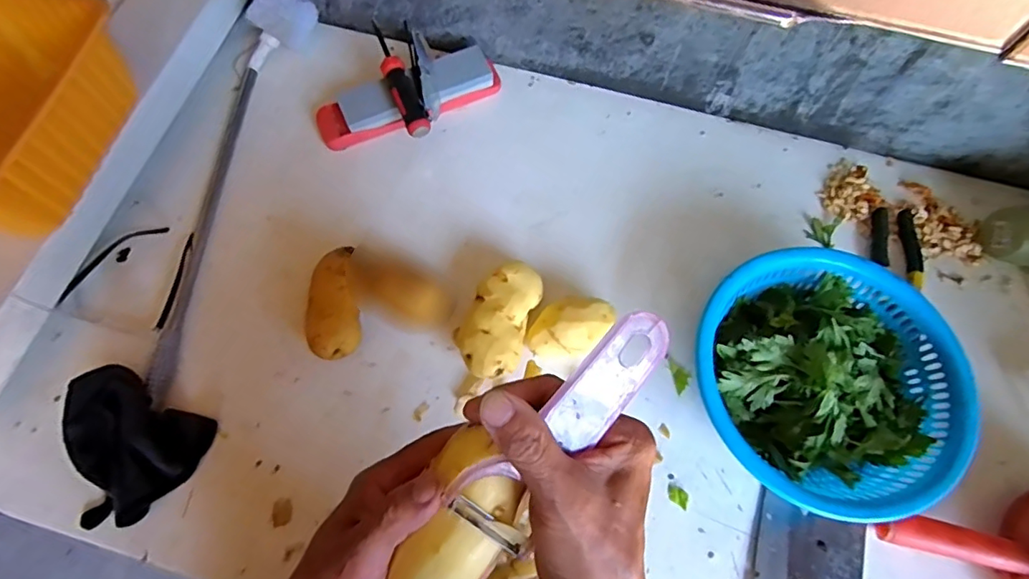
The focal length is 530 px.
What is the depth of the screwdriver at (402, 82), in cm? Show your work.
Opposite edges: (375, 20), (414, 137)
True size across the view: about 15.4 cm
Size in the image = sqrt((414 - 375)^2 + (137 - 20)^2) = 123 px
Depth = focal length * true size / size in the image = 530 * 15.4 / 123 = 66.4 cm
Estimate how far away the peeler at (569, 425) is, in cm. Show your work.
Opposite edges: (646, 311), (485, 536)
True size across the view: about 14.5 cm
Size in the image = sqrt((646 - 485)^2 + (536 - 311)^2) = 277 px
Depth = focal length * true size / size in the image = 530 * 14.5 / 277 = 27.7 cm
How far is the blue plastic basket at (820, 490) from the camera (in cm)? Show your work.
Opposite edges: (697, 384), (975, 384)
True size across the view: about 28.6 cm
Size in the image = 975 - 697 = 278 px
Depth = focal length * true size / size in the image = 530 * 28.6 / 278 = 54.5 cm
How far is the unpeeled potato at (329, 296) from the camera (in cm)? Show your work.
Opposite edges: (327, 253), (337, 359)
True size across the view: about 11.9 cm
Size in the image = sqrt((337 - 327)^2 + (359 - 253)^2) = 106 px
Depth = focal length * true size / size in the image = 530 * 11.9 / 106 = 59.5 cm
